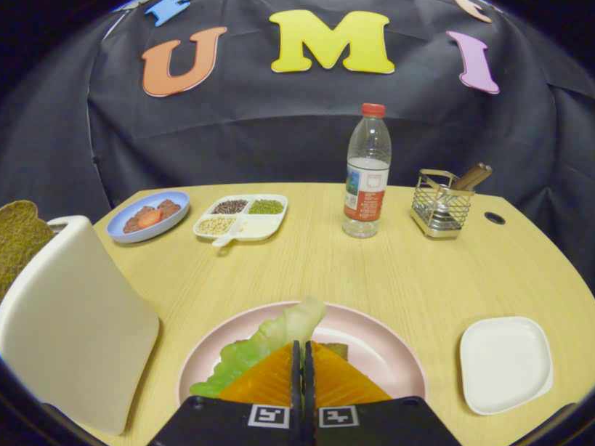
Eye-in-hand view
[request] At what distance from the camera does the pink plate at x=382, y=349 appear, in centimetres? No need to be exact. Digits only.
[reply] 17
[request] how far is the wooden table at x=393, y=273 from the surface at x=294, y=115 in real life
Use centimetres. No need to be exact. Digits only.
[reply] 56
[request] Straight-line distance, the pink plate at x=382, y=349 to the surface at x=339, y=237, in centimetres? No need to be exact. Digits only.
[reply] 23
[request] Roughly how far is the surface at x=382, y=188 from the surface at x=473, y=378 in the actual scene, in centimetres? No need to be exact. Digits only.
[reply] 31
